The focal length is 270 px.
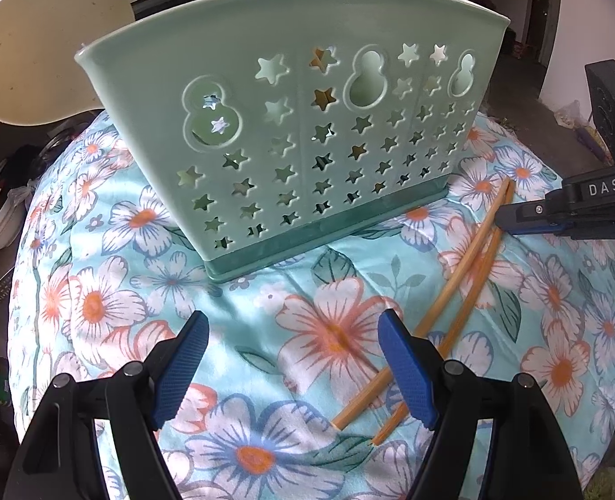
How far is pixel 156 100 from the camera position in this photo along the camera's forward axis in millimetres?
64

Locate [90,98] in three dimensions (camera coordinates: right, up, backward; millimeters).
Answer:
(-75, 53, -61)

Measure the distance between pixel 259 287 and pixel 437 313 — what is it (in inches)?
3.94

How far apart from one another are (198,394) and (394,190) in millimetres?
162

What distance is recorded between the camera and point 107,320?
12.6 cm

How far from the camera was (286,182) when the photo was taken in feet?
0.399

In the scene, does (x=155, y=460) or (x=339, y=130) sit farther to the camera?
(x=339, y=130)

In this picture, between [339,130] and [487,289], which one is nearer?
[339,130]

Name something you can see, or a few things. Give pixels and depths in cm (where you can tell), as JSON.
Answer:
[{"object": "green star-punched holder", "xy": [315, 139], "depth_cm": 10.7}, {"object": "pale spatula", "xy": [43, 46]}, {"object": "floral cloth", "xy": [247, 282], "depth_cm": 15.4}]

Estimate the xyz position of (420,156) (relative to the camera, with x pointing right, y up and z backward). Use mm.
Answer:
(68, 55, -147)

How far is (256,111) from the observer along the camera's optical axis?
84 millimetres

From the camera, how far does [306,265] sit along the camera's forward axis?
0.158m

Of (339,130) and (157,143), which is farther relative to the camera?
(339,130)

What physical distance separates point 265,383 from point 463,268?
0.432ft

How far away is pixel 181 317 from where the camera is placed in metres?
0.138

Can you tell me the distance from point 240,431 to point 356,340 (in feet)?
0.239

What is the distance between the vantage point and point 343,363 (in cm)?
12.5

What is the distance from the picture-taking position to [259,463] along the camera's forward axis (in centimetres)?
9.7
